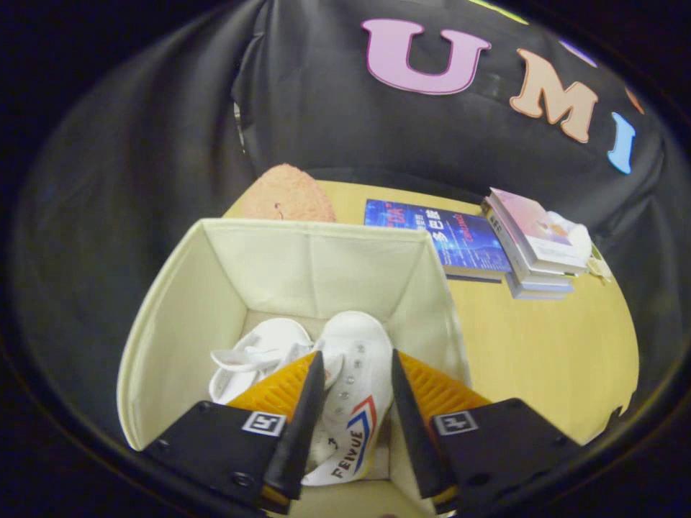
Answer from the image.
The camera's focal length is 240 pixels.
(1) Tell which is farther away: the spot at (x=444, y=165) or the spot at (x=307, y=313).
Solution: the spot at (x=444, y=165)
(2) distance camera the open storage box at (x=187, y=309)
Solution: 159 mm
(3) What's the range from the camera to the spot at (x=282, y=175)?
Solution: 336 mm
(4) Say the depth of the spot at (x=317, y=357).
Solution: 135 mm
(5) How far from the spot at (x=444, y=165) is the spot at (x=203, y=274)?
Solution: 646 mm
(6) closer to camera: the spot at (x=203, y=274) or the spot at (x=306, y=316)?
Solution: the spot at (x=203, y=274)
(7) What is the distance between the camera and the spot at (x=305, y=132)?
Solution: 544 mm
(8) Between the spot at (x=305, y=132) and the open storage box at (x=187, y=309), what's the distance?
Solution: 580 mm
